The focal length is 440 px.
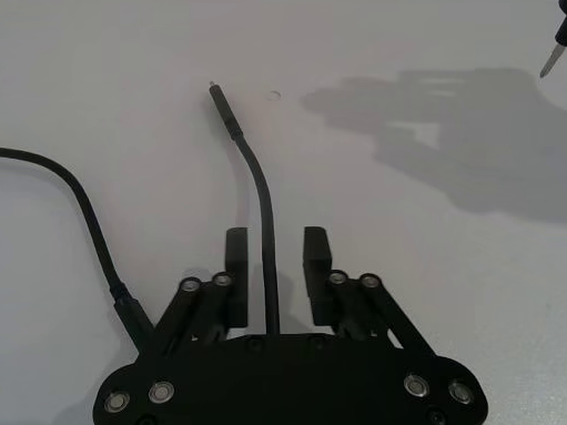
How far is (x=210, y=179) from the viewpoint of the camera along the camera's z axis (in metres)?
0.20

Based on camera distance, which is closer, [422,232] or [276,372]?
[276,372]

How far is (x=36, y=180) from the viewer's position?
0.20 metres

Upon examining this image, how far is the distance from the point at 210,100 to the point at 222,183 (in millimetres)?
57

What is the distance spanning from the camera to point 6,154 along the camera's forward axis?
198 millimetres

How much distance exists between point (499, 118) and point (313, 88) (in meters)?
0.10

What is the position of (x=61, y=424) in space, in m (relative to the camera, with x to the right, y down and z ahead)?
(-0.071, 0.068, 0.140)

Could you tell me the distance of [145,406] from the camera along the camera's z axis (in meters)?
0.10

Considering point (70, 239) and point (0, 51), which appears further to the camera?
point (0, 51)

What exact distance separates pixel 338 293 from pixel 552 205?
5.19 inches

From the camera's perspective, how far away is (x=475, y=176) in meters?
0.22

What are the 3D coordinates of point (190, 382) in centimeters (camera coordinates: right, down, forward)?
(-2.1, 3.9, 10.0)

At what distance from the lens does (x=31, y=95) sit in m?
0.23

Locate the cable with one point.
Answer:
(259, 182)

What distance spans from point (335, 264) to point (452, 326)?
0.05 m

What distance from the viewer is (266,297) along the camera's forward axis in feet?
0.54

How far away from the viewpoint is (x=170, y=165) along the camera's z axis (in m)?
0.20

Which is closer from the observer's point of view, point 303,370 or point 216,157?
point 303,370
